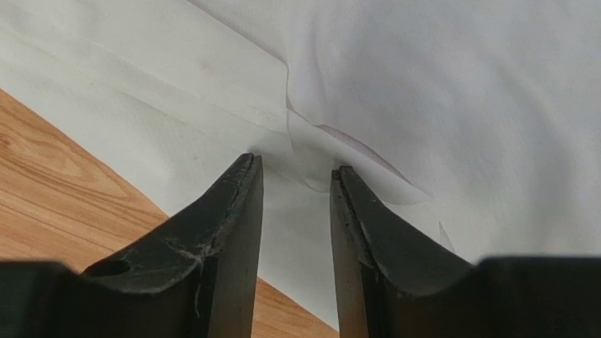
| measured depth of the spot at pixel x=41, y=33 (millimetres) | 148 |
| depth at the spot at pixel x=14, y=134 (millimetres) | 164 |
| the spot at pixel x=218, y=335 z distance from camera (millimetres) | 84 |
| the spot at pixel x=490, y=146 z distance from camera (millimetres) | 146 |
| depth reading for the spot at pixel x=459, y=100 (millimetres) | 143 |
| the spot at pixel x=448, y=215 z-depth (millimetres) | 155 |
| the spot at pixel x=102, y=143 range from camera (millimetres) | 161 |
| Euclidean the spot at pixel x=459, y=100–the spot at pixel x=14, y=134 (millimetres) | 135 |
